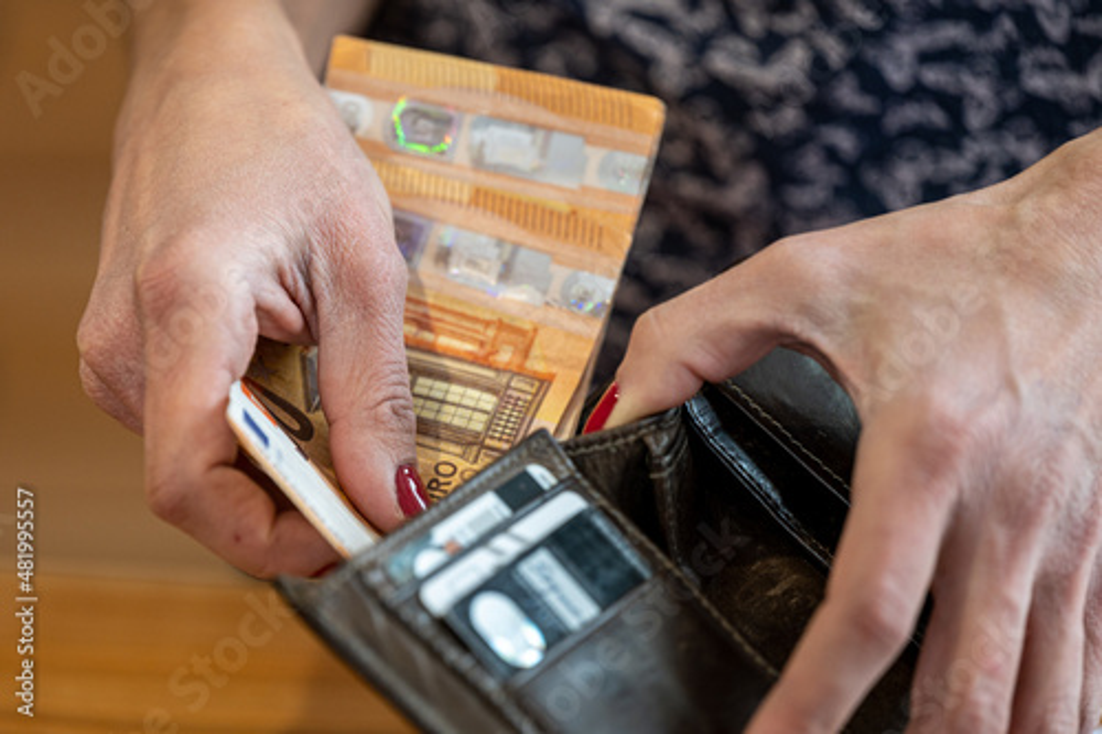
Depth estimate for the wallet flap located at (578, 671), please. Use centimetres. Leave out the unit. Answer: 38.0
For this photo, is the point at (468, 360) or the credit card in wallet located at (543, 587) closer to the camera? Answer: credit card in wallet located at (543, 587)
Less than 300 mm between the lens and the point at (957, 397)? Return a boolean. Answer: false
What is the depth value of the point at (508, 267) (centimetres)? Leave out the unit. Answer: 56.6
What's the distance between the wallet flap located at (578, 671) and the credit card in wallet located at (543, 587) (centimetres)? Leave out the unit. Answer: 2.2
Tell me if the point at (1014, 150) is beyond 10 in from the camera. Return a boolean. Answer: true
